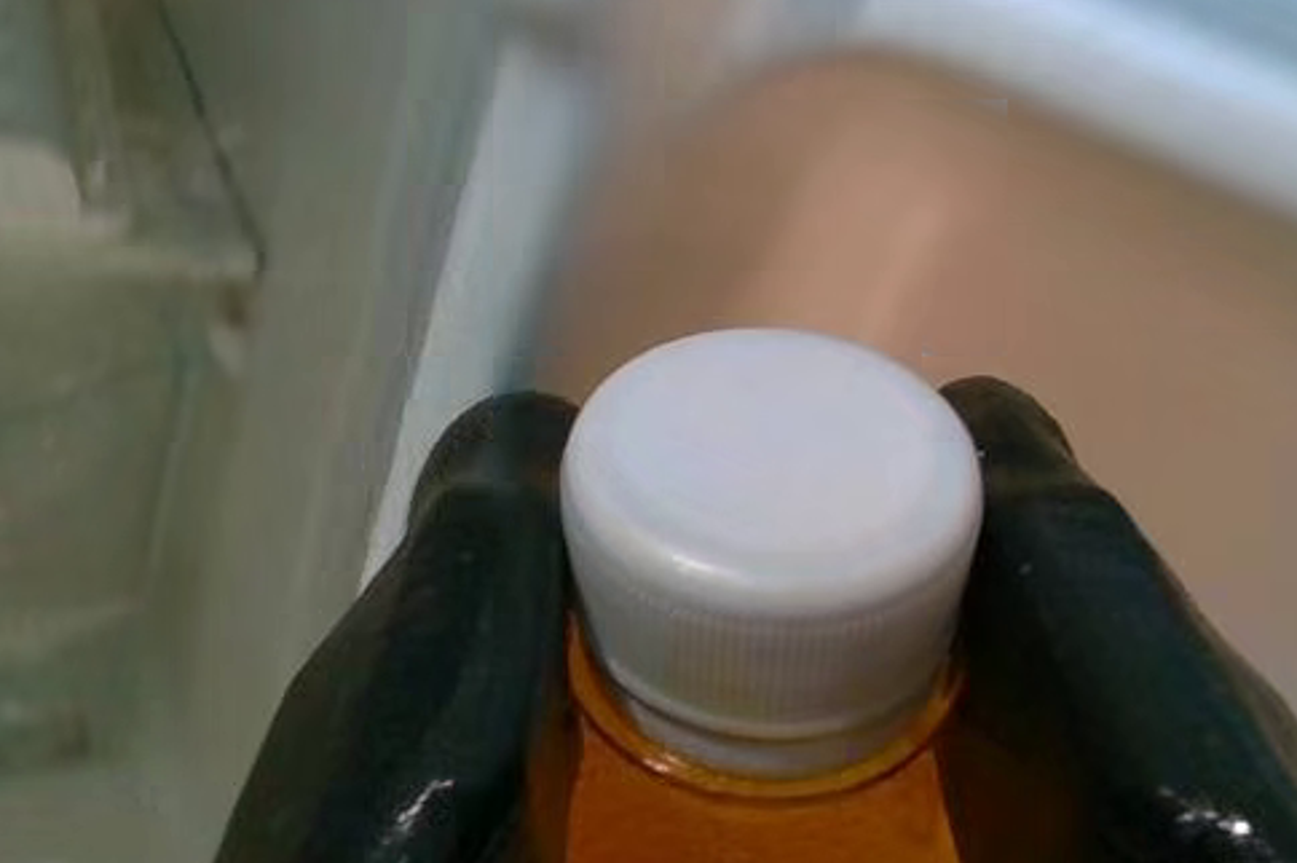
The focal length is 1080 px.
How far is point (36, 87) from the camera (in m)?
0.259
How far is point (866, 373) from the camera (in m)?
0.079
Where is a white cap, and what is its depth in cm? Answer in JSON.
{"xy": [775, 486], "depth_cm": 7.0}
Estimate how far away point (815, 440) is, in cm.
7.3
